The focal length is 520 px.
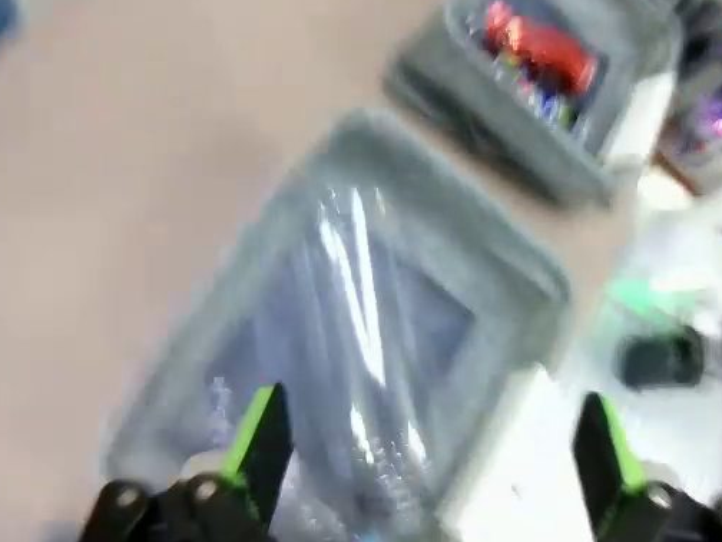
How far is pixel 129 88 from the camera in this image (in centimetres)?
38.6

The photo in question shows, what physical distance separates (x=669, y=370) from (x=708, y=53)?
1.334 metres

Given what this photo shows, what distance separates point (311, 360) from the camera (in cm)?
37.3

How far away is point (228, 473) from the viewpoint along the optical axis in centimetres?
10.0

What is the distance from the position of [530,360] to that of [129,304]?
29.4 cm

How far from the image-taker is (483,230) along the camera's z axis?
0.366 meters

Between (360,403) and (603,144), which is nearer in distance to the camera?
(360,403)

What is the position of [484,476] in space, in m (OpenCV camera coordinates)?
(0.078, 0.133, 0.310)

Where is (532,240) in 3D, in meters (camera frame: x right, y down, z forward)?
(0.119, -0.022, 0.348)

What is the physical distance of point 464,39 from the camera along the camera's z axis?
14.02 inches

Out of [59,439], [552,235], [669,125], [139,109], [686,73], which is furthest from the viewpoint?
[669,125]

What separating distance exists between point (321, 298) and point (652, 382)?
493 mm

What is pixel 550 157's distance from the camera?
1.291 ft

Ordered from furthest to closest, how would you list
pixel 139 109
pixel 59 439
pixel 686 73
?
pixel 686 73
pixel 139 109
pixel 59 439

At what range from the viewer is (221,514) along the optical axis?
0.087m

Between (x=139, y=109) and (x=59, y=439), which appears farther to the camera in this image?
(x=139, y=109)

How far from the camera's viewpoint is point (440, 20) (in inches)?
13.95

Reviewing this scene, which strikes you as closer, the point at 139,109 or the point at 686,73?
the point at 139,109

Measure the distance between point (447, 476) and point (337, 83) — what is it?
1.102ft

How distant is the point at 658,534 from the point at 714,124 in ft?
6.425

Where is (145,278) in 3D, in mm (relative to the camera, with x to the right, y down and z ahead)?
(-157, 5, 357)

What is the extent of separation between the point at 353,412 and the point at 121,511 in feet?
0.969

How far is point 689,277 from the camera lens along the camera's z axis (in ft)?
1.903
